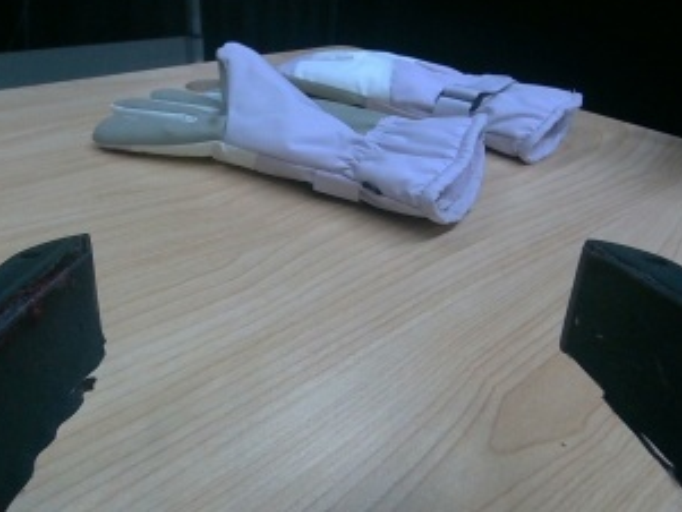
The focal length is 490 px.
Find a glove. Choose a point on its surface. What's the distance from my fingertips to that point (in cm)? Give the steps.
Where the fingertips would meet: at (330, 268), depth ≈ 11.2 cm
Glove: at (386, 82), depth ≈ 38.2 cm
Ahead = object depth - fingertip depth = 38.2 - 11.2 = 27.0 cm
Right of the fingertips ≈ 7.0 cm
Down from the fingertips ≈ -12.9 cm
Total distance = √(ahead² + right² + down²) = √(27.0² + 7.0² + (-12.9)²) = 30.7 cm
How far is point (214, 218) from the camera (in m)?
0.260
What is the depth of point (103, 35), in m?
1.364
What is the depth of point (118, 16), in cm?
136.3
